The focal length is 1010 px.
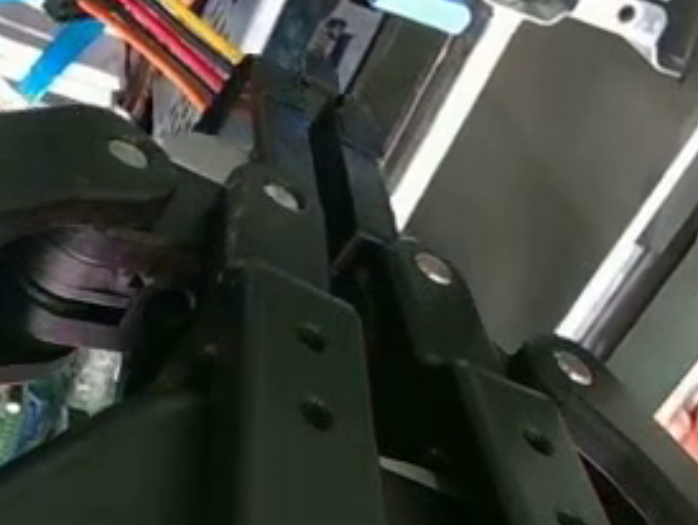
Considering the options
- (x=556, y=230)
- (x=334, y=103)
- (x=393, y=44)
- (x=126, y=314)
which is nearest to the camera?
(x=126, y=314)

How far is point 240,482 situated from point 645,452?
5.9 centimetres

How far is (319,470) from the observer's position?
80 millimetres

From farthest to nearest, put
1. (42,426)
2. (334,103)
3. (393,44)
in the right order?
(42,426)
(393,44)
(334,103)

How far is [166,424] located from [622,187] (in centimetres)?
15.9

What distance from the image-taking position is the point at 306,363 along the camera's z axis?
0.300 feet

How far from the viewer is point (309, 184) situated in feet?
0.437

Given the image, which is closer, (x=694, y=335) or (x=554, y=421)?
(x=554, y=421)

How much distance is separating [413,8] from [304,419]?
101 millimetres

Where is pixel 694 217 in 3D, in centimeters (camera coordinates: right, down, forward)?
(6.3, -0.8, 19.3)

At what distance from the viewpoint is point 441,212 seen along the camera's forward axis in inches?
12.37

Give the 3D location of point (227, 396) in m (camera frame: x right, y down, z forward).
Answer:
(-0.010, 0.011, 0.086)

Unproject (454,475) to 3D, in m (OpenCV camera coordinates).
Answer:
(0.010, 0.021, 0.102)

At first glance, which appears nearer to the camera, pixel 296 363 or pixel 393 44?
pixel 296 363

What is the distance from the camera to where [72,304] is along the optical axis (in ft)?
0.366

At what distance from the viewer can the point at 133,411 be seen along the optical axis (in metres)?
0.086

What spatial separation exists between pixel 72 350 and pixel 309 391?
0.037 metres

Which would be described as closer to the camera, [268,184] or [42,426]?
[268,184]

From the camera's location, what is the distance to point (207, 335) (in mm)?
97

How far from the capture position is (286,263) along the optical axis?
4.41 inches

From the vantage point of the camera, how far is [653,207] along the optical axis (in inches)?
7.66

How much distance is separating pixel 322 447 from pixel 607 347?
0.134 metres
